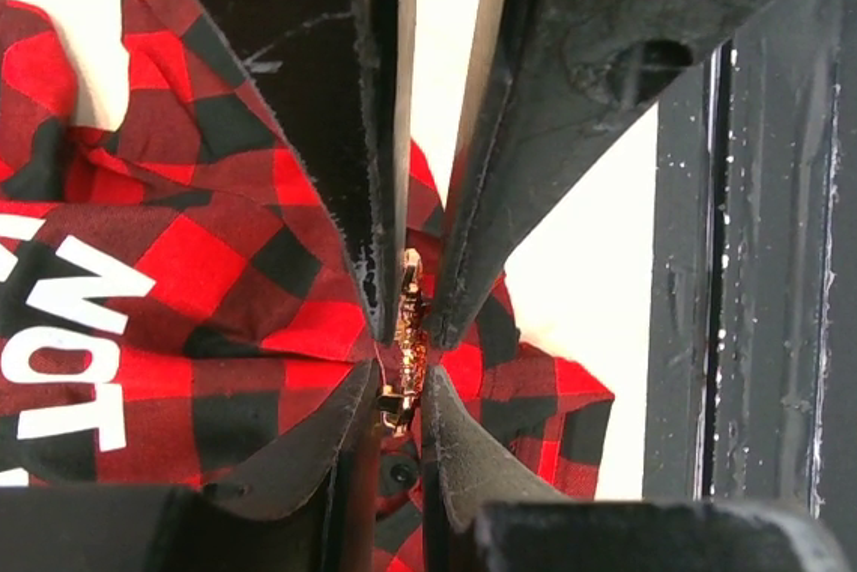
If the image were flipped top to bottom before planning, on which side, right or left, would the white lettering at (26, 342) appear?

left

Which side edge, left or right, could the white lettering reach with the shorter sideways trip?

left

